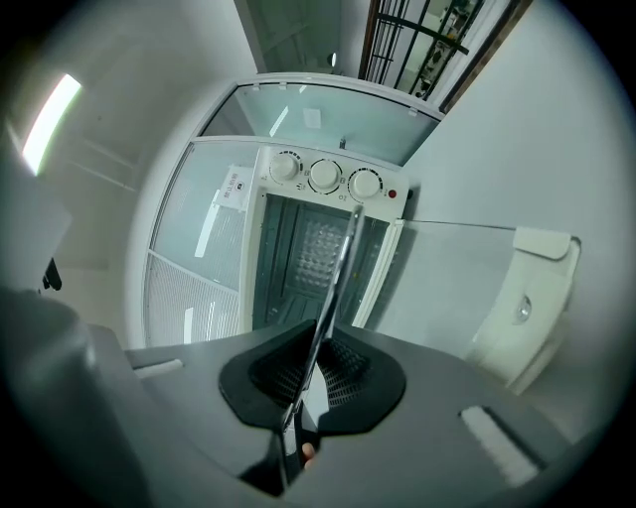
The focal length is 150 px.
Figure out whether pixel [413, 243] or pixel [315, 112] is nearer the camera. pixel [413, 243]
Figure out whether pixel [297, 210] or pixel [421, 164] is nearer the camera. pixel [421, 164]
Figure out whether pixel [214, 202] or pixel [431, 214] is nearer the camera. pixel [431, 214]
